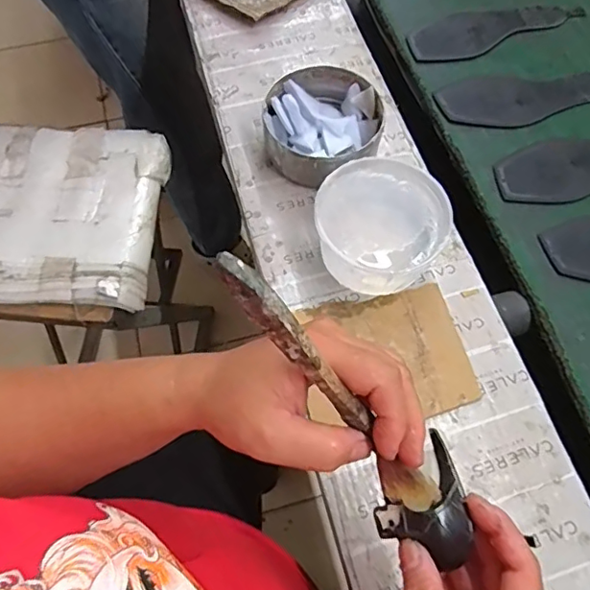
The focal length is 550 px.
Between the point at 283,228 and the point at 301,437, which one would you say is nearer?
the point at 301,437

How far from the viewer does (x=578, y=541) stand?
1.366ft

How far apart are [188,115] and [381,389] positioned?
858 mm

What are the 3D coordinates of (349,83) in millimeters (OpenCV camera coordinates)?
(57, -222, 564)

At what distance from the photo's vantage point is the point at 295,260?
51.7cm

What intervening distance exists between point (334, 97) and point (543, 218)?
0.25m

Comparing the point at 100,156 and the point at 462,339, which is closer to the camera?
the point at 462,339

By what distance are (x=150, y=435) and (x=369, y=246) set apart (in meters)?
0.24

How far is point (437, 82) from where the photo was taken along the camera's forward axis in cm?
64.0

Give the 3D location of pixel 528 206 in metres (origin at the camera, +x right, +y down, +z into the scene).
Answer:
(0.241, -0.091, 0.562)

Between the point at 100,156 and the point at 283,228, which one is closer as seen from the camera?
the point at 283,228

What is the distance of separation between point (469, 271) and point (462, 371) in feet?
0.33

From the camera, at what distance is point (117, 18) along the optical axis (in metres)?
0.83

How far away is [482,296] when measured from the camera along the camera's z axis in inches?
19.76

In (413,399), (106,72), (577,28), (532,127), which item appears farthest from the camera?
(106,72)

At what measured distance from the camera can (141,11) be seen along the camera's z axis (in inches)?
32.86

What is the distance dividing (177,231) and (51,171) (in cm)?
60.3

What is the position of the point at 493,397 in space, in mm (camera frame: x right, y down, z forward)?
(166, 85, 461)

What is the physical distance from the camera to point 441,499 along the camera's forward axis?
0.30 meters

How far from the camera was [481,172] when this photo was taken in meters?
0.58

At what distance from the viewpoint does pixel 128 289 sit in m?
0.69

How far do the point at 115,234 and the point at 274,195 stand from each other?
26.9 cm

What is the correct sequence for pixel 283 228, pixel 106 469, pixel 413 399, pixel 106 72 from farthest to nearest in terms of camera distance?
pixel 106 72
pixel 283 228
pixel 106 469
pixel 413 399
